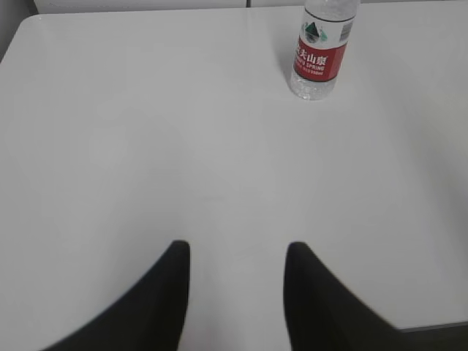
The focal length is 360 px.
Input: Operator question: how far should I jog the arm left/right and up/down to center on the bottle at pixel [327, 22]?
Output: Translate 10.1 cm right and 7.5 cm up.
Input: Forward distance along the gripper's axis, fingertips to the bottle at pixel [327, 22]?
Output: Looks like 34.1 cm.
